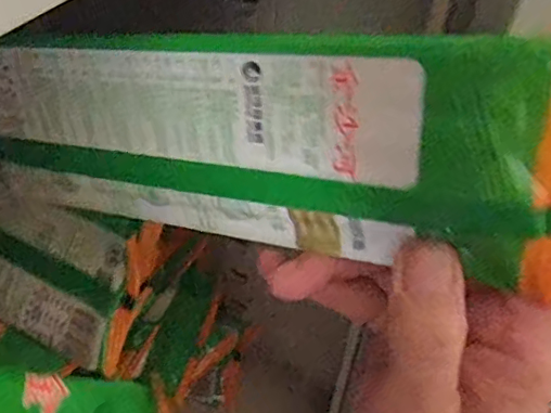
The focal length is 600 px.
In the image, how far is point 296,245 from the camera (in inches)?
8.25

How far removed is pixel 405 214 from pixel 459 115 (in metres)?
0.034

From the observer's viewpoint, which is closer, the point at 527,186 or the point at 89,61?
the point at 527,186

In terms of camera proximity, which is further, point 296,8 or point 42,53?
point 296,8

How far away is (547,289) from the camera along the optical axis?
0.599 ft

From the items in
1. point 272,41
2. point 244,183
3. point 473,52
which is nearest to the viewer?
point 473,52

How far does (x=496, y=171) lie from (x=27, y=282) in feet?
0.759

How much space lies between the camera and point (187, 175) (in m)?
0.206

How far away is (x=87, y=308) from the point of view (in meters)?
0.285

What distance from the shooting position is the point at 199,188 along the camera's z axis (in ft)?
0.679

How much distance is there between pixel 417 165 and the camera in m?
0.170

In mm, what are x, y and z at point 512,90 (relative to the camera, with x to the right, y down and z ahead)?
(57, -28, 152)

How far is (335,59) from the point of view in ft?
0.544

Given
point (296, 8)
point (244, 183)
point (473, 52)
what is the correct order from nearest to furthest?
point (473, 52)
point (244, 183)
point (296, 8)

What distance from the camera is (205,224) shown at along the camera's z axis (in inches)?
8.79

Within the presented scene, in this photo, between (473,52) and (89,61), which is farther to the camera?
(89,61)

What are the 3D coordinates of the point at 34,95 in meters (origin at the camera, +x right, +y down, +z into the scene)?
(-0.090, -0.041, 0.217)

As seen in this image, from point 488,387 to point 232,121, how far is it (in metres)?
0.113

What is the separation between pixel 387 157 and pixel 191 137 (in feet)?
0.211

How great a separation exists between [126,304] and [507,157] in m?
0.191

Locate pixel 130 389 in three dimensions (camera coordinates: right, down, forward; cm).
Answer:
(-5.0, 6.3, 20.3)

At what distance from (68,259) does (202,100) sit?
145 millimetres

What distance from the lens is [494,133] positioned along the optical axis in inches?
6.19
